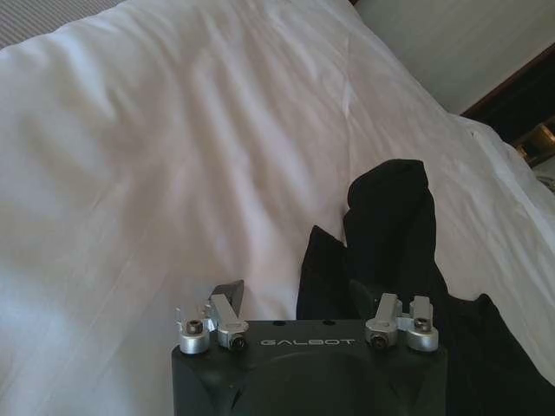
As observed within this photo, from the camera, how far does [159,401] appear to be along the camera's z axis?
0.472 ft

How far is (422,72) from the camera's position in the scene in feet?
10.318

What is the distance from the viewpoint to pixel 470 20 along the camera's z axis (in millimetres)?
2832

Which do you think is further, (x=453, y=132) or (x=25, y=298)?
(x=453, y=132)

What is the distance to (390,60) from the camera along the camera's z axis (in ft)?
3.583

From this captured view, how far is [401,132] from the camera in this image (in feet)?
2.240

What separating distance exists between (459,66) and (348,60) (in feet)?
9.787

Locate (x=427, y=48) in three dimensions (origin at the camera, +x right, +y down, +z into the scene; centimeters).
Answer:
(132.9, -145.2, 301.4)

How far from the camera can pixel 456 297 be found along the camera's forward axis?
41.6cm

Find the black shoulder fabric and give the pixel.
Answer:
(390, 225)

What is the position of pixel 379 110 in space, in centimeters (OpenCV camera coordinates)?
(19.3, -19.5, 65.2)

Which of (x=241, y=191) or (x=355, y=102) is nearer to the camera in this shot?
(x=241, y=191)

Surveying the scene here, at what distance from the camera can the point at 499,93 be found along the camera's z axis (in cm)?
305.9

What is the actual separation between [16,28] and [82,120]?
369 mm

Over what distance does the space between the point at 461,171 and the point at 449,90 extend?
2.880m

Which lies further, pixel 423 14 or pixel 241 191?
pixel 423 14

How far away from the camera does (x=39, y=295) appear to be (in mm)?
137

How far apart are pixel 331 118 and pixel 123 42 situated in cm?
26.1
